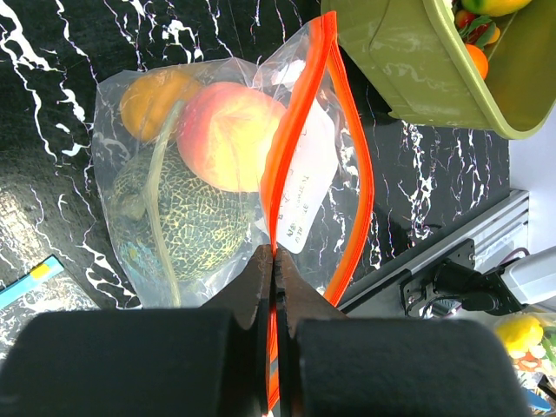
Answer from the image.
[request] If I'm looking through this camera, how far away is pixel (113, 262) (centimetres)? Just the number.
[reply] 34.4
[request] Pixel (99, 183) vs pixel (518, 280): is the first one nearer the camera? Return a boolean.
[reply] true
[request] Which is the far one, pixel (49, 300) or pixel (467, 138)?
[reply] pixel (467, 138)
